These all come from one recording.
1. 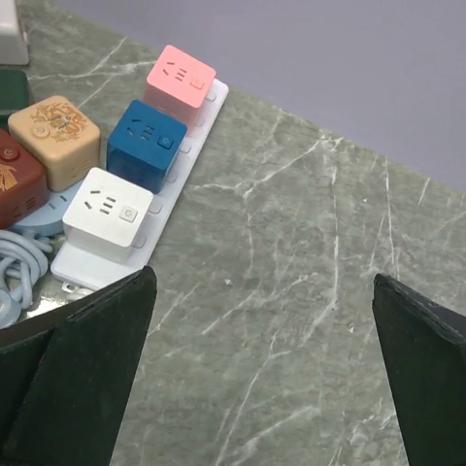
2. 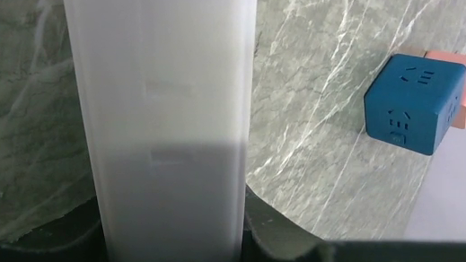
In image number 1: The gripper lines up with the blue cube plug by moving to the left.
